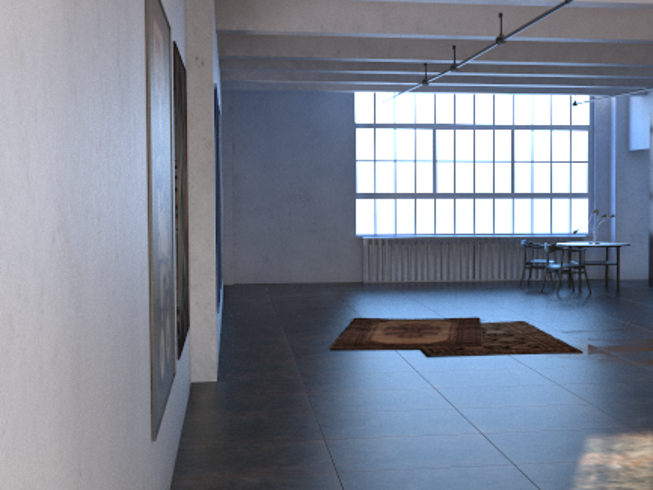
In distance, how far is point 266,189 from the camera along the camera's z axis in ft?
82.6

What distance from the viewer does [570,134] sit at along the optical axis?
2565 centimetres

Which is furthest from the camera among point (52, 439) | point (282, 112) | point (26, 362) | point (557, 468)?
point (282, 112)

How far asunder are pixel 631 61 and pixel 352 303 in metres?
5.64

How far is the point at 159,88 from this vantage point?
23.1 feet

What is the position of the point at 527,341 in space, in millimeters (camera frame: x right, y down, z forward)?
(2248, 1086, 14862)

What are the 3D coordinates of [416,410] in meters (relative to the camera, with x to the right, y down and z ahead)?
(0.70, 1.29, 10.37)

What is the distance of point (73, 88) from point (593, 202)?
76.2ft

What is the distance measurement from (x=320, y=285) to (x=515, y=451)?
52.2 feet

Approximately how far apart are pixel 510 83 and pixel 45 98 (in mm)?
19540

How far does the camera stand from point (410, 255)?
82.7 feet

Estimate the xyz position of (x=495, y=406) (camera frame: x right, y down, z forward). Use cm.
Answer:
(134, 128, 1051)

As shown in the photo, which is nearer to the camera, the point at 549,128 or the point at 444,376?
the point at 444,376

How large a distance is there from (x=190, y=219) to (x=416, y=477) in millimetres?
4829

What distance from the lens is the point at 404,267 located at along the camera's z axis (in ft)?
82.6

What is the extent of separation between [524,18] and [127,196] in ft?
35.8

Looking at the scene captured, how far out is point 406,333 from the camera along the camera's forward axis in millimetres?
15757

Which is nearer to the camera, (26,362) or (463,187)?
(26,362)

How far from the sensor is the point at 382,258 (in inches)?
992

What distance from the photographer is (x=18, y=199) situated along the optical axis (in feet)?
7.88

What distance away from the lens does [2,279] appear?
2.22 meters

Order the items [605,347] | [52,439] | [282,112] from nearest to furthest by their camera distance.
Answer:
[52,439], [605,347], [282,112]

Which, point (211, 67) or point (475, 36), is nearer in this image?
point (211, 67)
